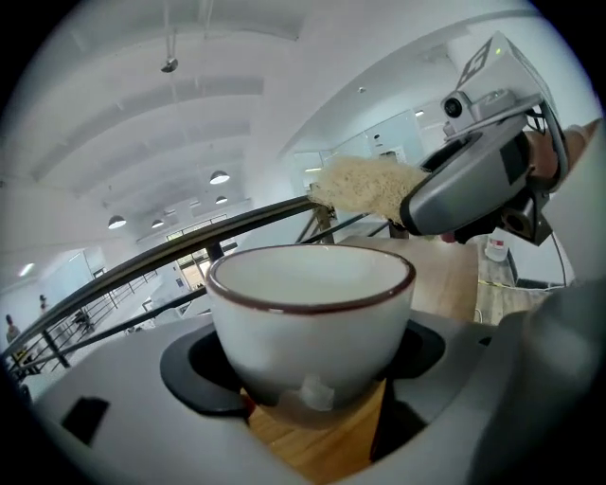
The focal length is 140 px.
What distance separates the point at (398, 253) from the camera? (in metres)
Depth: 0.482 metres.
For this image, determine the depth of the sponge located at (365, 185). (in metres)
I'd estimate 0.074 metres.
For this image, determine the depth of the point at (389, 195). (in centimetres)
It's 6.7 centimetres away.
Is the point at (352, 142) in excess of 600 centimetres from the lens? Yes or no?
No.
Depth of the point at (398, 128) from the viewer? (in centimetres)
It's roughly 240.3 centimetres from the lens.
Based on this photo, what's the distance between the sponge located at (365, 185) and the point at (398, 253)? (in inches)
It comes to 20.6 inches.
